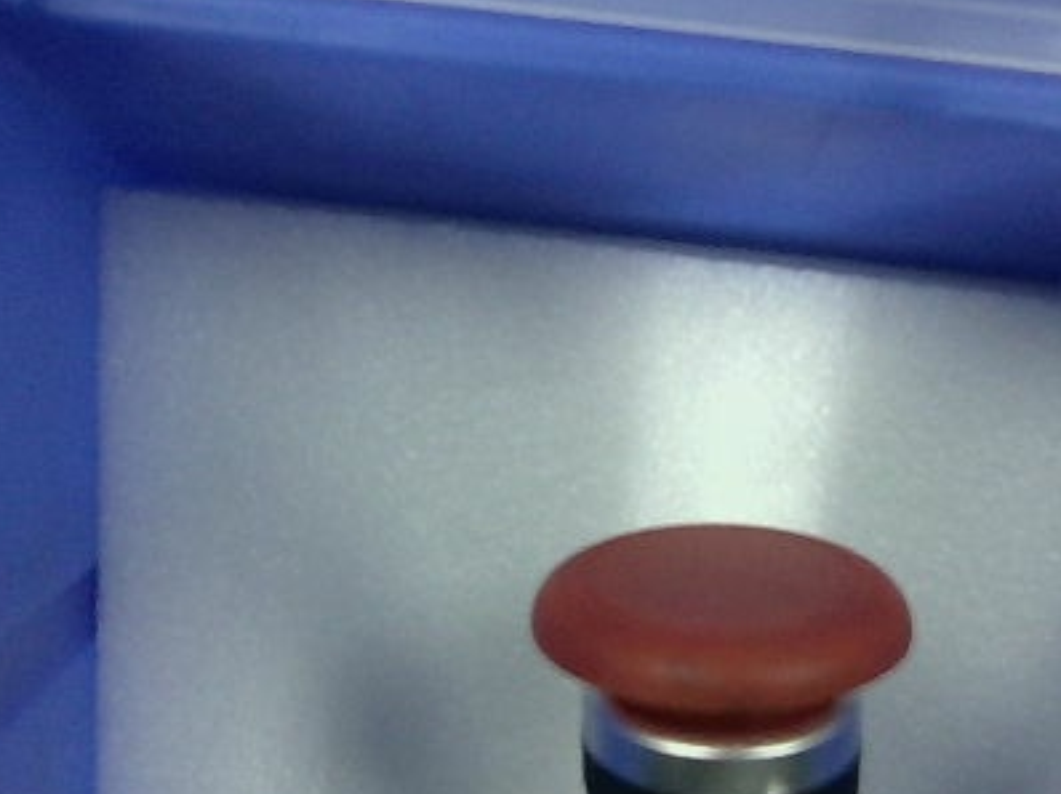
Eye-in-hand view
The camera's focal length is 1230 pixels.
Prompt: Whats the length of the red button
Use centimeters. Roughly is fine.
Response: 4 centimeters

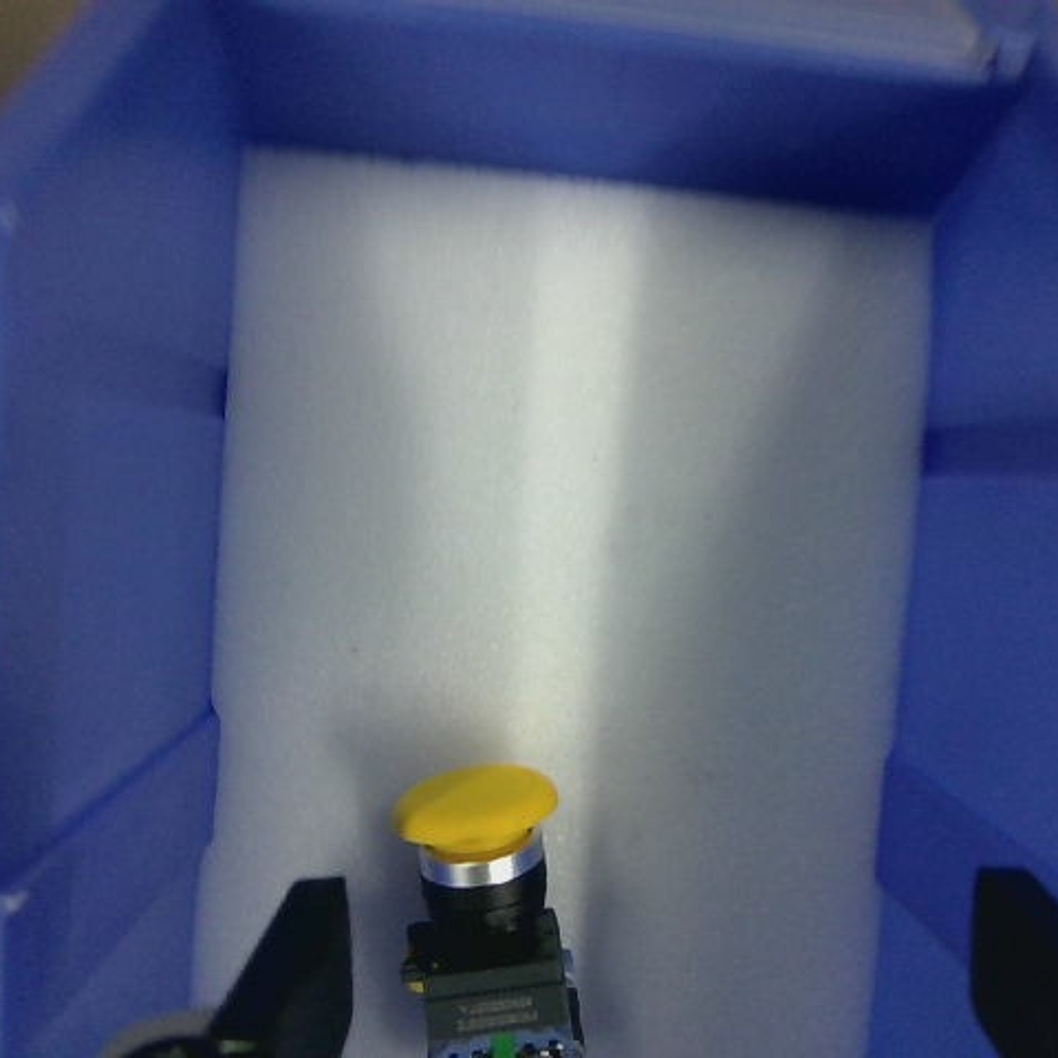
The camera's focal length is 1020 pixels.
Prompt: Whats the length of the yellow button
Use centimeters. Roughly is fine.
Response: 4 centimeters

